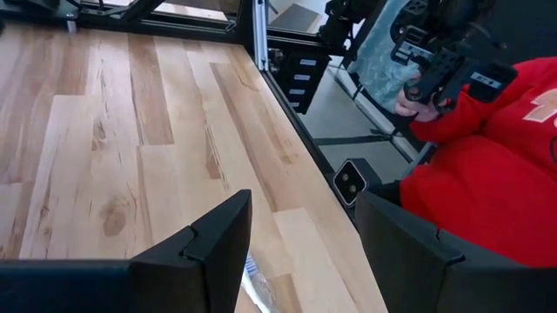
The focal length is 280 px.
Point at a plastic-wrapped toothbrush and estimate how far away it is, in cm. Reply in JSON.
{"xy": [254, 282], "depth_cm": 25.6}
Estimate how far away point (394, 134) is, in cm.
227.0
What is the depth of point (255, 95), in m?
0.488
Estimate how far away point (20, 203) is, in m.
0.249
